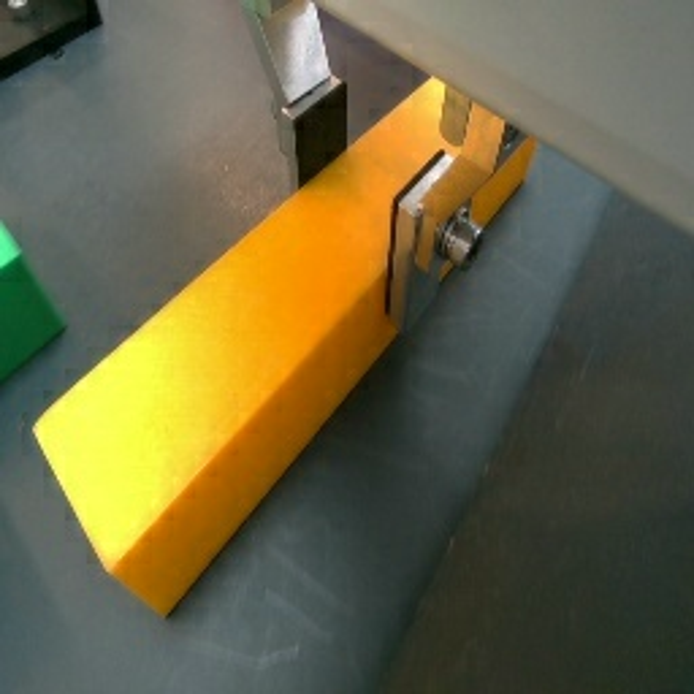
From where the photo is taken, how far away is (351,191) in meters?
0.136

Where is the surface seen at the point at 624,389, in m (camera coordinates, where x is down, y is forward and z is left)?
(0.009, 0.115, -0.079)

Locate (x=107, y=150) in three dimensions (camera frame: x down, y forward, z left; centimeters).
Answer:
(-7.0, 19.8, 11.0)

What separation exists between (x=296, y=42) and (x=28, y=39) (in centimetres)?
19.2

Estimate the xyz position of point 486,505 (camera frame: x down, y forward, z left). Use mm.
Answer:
(34, 120, -42)

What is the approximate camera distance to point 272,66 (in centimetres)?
12.0

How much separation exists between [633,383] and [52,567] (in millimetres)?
169

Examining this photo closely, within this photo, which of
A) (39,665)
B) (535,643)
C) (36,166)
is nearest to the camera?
(535,643)

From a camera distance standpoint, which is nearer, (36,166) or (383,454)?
(383,454)

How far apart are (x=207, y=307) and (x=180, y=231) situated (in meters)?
0.078

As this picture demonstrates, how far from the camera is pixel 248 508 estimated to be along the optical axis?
0.123 m

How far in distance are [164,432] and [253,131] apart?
0.145m

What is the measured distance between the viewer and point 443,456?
141mm

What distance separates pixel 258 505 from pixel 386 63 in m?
0.198

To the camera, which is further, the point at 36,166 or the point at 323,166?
the point at 36,166

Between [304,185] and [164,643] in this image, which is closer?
[164,643]

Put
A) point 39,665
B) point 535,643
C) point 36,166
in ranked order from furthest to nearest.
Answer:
point 36,166
point 39,665
point 535,643

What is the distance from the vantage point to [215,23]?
250 millimetres

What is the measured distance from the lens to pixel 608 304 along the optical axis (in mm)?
141

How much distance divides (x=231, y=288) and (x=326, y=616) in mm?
74

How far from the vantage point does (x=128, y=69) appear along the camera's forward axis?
227 mm

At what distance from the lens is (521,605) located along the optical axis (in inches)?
3.76

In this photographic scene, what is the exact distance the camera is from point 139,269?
0.169 meters
